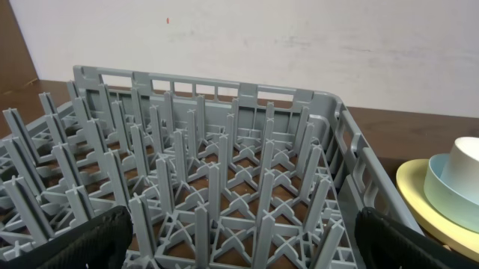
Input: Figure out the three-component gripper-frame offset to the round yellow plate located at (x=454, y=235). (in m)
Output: 0.254 m right / 0.162 m down / 0.135 m forward
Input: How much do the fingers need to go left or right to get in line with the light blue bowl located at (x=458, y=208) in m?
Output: 0.265 m right
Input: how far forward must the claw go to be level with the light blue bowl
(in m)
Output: 0.154 m
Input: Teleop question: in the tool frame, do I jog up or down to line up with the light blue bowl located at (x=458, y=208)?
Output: down
